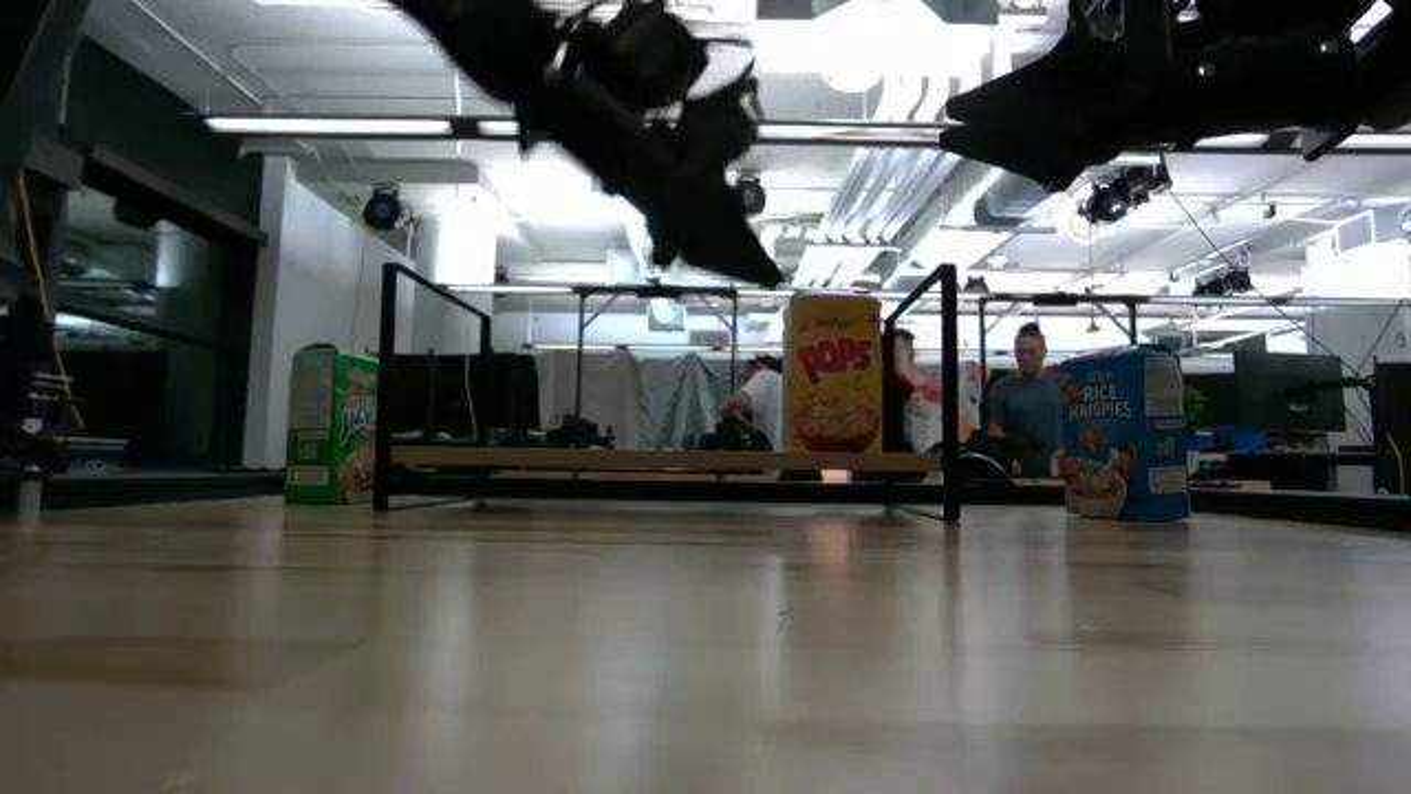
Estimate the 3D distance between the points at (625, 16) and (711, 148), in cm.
17.2
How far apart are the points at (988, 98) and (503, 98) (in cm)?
33.0
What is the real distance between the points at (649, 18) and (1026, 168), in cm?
28.7
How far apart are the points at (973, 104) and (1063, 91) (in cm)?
4.8
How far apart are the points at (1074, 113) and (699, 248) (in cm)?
24.3
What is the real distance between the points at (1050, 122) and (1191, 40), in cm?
9.7
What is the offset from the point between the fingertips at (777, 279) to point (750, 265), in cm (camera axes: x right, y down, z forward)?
-2.1, -0.7, -1.5
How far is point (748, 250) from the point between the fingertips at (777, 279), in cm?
3.3
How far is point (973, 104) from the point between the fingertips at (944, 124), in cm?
3.4
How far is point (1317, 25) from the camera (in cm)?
39.3
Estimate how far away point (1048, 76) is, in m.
0.41
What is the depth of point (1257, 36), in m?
0.40
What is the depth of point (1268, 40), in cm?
39.5
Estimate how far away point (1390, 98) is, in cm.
39.9
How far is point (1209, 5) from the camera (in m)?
0.43
